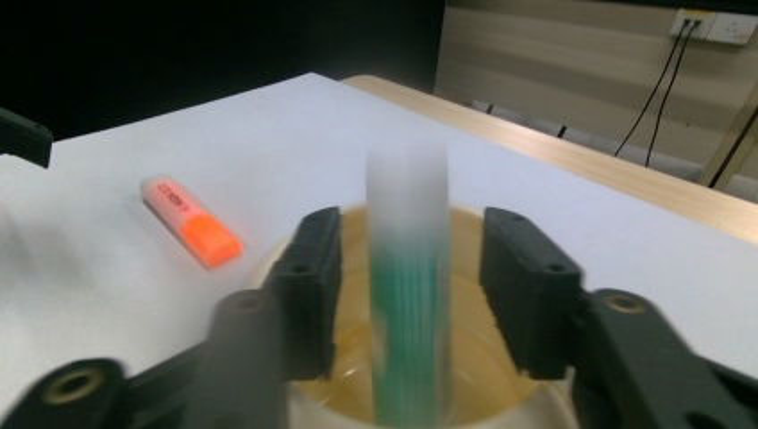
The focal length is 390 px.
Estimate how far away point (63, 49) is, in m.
0.545
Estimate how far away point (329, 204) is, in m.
0.302
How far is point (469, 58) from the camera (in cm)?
142.7
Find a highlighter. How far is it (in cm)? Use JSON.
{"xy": [206, 236], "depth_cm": 25.3}
